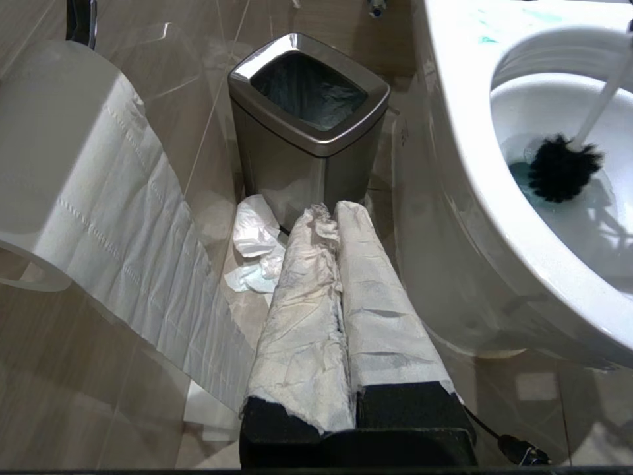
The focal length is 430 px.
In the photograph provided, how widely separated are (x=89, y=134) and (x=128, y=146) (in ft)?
0.090

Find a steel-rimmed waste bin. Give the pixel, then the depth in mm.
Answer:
(307, 98), 771 mm

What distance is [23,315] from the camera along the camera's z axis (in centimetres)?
27.6

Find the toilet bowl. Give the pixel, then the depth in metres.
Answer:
(459, 131), 0.461 metres

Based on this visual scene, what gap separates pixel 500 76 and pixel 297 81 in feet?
1.093

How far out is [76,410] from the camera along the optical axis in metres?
0.352

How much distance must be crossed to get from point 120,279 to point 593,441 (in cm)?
84.3

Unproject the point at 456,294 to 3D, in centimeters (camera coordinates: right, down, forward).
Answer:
(22.6, 9.3, 70.4)

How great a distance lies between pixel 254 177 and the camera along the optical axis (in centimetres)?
80.8

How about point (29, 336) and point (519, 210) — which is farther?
point (519, 210)

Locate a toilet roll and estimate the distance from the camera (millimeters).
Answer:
(38, 152), 161 millimeters

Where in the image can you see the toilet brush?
(605, 98)

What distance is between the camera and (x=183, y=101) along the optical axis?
1.798ft

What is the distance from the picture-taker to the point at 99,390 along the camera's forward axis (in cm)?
38.8

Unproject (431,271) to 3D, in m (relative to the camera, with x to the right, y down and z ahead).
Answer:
(0.195, 0.058, 0.740)

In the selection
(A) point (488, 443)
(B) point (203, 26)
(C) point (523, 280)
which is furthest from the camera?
(A) point (488, 443)

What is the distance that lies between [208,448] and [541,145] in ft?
2.282

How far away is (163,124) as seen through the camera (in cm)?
49.2

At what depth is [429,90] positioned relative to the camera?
524 millimetres

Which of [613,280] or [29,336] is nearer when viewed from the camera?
[29,336]

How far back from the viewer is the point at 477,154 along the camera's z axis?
1.462ft
